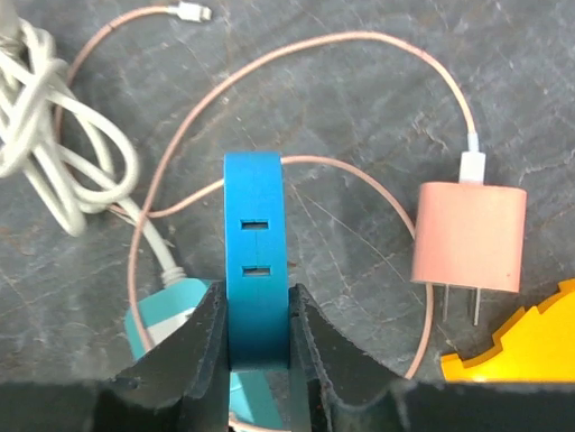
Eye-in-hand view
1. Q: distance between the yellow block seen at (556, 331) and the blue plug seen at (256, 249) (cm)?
12.2
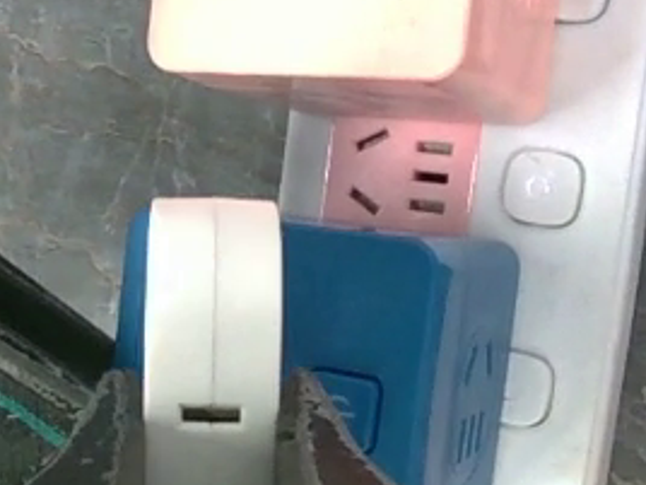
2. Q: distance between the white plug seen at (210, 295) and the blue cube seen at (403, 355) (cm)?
5.2
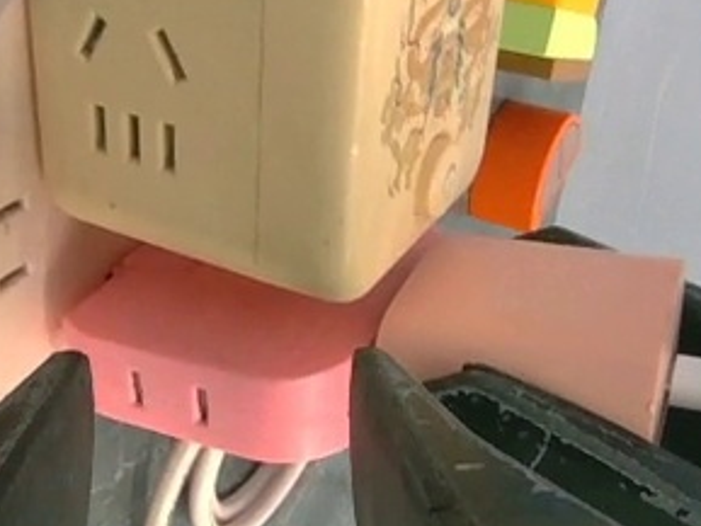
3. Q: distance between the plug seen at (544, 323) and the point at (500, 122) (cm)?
33.7
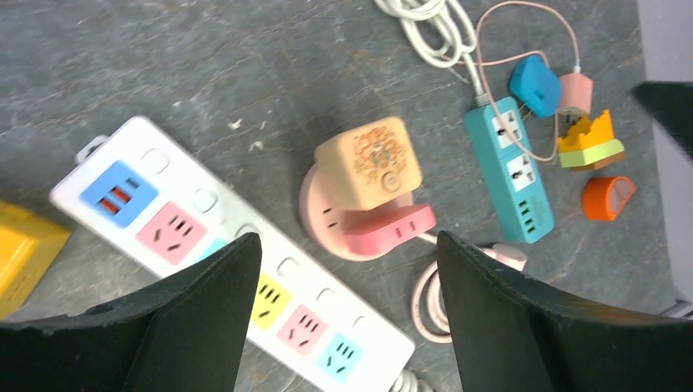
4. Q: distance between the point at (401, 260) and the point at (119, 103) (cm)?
27.6
